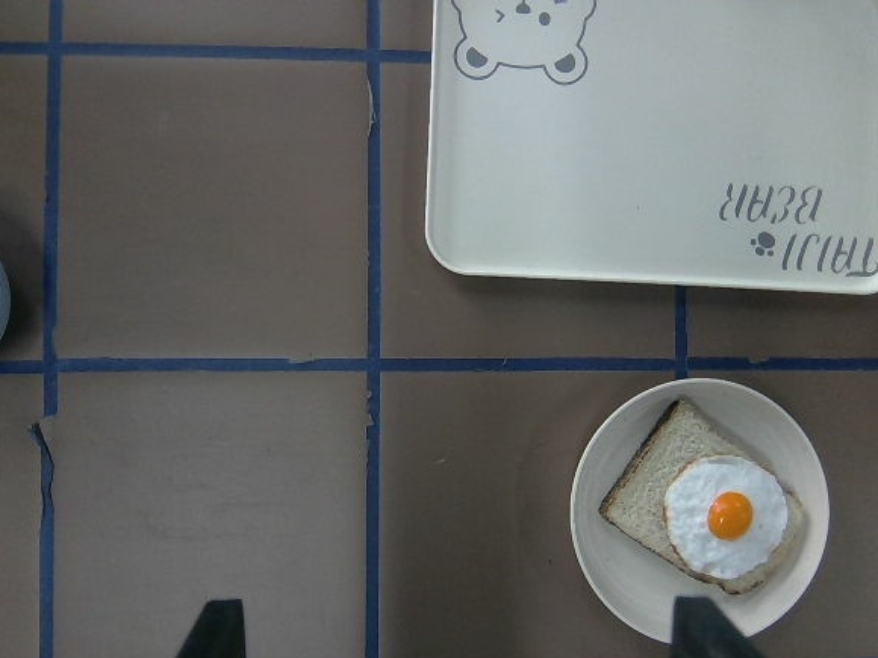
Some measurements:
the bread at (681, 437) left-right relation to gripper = right
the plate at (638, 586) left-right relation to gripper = right
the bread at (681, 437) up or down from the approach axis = down
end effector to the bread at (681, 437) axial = 364 millimeters
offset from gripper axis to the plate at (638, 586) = 167 millimeters to the right, 151 millimeters down
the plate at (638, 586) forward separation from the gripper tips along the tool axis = 358 millimeters
